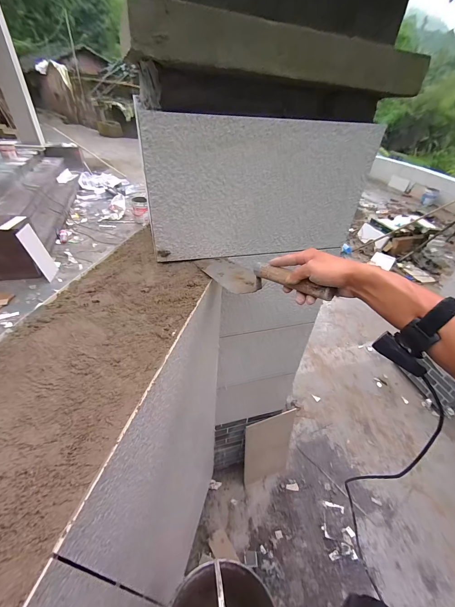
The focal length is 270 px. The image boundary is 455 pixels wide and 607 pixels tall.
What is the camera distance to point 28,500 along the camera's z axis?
292 millimetres

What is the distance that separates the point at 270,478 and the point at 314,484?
304 mm

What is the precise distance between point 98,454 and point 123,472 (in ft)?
0.214

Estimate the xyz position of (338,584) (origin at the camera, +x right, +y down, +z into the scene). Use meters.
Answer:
(0.606, 1.526, 1.376)

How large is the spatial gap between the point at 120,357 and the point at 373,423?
2.507 meters

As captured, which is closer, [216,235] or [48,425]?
[48,425]

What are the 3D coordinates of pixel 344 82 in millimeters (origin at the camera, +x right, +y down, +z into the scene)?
(232, -432, 534)

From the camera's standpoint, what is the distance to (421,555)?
149.1 cm

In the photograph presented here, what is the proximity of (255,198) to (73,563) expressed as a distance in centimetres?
70.3

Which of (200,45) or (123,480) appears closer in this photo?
(123,480)

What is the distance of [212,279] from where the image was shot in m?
0.650

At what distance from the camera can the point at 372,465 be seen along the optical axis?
1.965 m

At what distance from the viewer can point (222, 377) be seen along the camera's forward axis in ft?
3.758

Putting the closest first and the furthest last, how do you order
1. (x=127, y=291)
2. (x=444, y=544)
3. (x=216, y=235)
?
(x=127, y=291) < (x=216, y=235) < (x=444, y=544)

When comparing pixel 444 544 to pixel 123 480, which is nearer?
pixel 123 480

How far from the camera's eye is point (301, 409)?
2.371 meters

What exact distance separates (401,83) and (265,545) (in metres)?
2.131

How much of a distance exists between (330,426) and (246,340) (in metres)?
1.725

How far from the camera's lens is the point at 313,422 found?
2.269m

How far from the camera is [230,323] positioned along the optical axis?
918 mm

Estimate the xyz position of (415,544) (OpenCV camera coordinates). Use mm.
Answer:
(1137, 1466, 1534)

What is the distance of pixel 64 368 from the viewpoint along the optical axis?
1.409 feet

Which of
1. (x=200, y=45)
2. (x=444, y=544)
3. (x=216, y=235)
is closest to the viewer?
(x=200, y=45)
